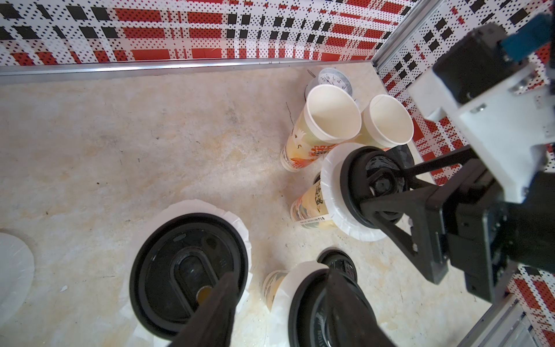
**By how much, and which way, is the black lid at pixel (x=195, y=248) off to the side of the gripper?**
left: 6.8 cm

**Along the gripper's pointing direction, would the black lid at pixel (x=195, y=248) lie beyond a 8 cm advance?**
no

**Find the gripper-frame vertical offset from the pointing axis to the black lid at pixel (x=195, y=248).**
down: 3.4 cm

